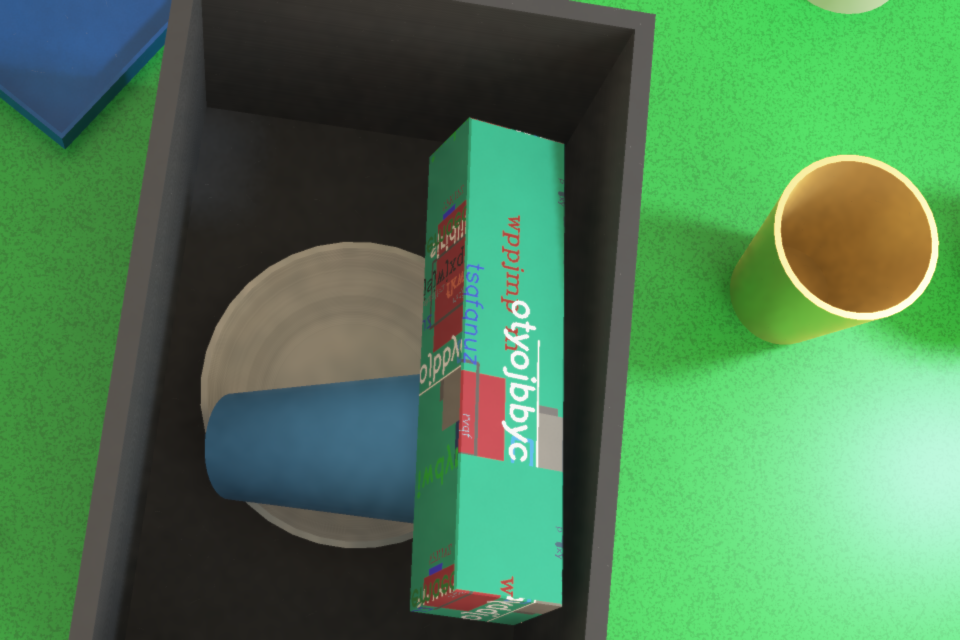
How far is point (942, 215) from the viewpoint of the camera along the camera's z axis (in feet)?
2.822

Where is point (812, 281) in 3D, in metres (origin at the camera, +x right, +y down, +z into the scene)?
(0.175, -0.020, 0.835)

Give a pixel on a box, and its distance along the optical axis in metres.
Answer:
(491,379), 0.627 metres

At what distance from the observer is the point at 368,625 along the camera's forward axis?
76.1 centimetres

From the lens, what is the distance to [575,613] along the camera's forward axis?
0.632m

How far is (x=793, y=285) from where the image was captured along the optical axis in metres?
0.725

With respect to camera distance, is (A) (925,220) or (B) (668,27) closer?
(A) (925,220)

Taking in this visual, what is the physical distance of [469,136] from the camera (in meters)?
0.664

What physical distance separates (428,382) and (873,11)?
0.388 meters

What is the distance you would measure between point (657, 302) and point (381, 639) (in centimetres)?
22.3

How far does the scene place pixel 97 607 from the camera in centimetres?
58.5

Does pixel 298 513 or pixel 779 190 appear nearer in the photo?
pixel 298 513

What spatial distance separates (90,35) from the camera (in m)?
0.809

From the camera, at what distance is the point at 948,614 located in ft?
2.653

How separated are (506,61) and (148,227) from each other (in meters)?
0.189

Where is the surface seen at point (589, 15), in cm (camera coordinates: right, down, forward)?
(4.6, -12.8, 66.9)

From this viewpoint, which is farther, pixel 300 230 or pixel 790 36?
pixel 790 36

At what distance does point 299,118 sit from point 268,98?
0.088 feet
